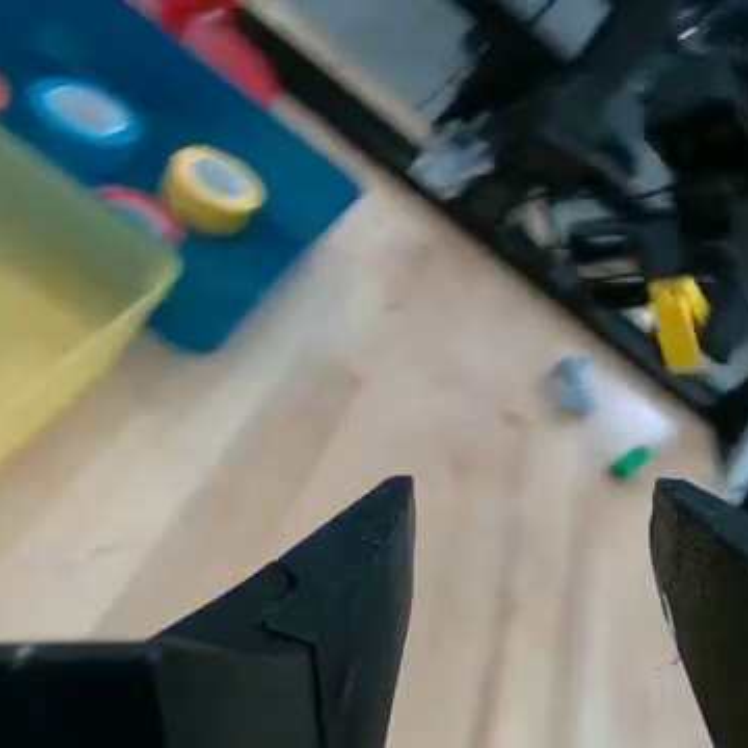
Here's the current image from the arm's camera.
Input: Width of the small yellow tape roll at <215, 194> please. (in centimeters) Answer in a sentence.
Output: Edge to edge, the small yellow tape roll at <215, 194> spans 6.2 centimeters.
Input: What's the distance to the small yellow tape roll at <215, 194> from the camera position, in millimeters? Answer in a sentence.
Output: The camera is separated from the small yellow tape roll at <215, 194> by 447 millimeters.
